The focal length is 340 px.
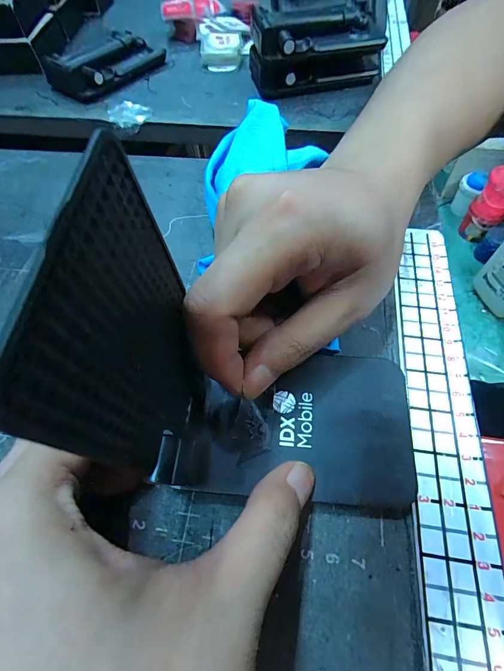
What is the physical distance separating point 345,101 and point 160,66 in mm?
188

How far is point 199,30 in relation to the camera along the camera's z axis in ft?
1.17

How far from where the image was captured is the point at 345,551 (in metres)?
0.14

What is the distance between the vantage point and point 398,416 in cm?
15.3

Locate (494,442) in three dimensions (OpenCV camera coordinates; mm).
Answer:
(125, 56, 176)

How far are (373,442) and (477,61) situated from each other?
0.771 ft

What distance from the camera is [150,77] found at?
0.33 m

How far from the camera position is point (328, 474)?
0.465ft

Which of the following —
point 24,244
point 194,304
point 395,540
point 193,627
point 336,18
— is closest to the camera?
point 193,627

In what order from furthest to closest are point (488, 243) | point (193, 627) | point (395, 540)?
point (488, 243), point (395, 540), point (193, 627)

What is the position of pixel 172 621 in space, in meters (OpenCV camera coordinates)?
(-0.019, 0.069, 0.082)

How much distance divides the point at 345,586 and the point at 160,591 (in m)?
0.08

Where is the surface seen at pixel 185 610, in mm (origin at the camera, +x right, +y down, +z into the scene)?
(-17, 69, 85)

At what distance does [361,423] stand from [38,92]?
1.343 feet

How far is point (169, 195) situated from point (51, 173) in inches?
3.93

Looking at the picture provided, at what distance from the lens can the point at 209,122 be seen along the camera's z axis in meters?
0.29

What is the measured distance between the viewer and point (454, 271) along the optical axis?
123.0 cm

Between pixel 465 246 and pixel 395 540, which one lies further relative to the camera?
pixel 465 246

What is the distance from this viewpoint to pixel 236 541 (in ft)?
0.35

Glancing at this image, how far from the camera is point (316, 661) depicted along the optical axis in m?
0.12

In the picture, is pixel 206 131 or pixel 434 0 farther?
pixel 434 0

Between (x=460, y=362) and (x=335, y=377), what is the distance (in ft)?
0.48

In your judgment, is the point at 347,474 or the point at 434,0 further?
the point at 434,0
